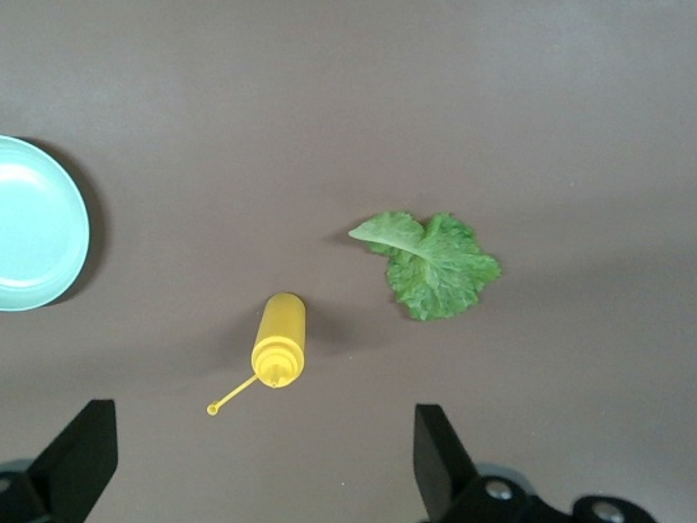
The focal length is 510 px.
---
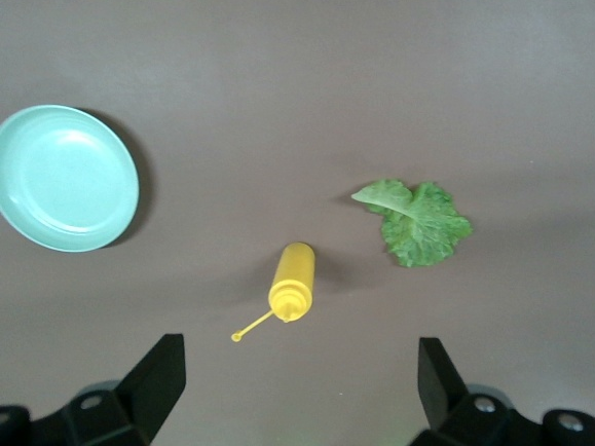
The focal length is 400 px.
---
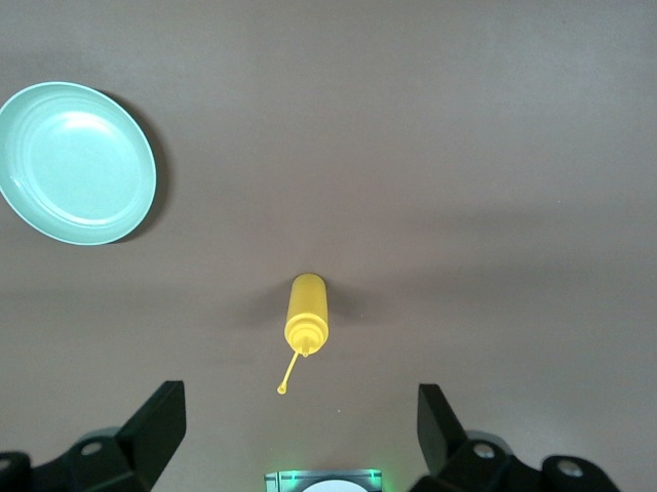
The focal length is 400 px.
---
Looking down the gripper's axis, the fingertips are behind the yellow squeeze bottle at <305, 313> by 0.264 metres.
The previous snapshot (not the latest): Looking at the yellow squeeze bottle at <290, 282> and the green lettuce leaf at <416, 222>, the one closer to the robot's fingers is the yellow squeeze bottle.
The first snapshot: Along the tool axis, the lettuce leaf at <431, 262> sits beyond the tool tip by 0.387 metres.
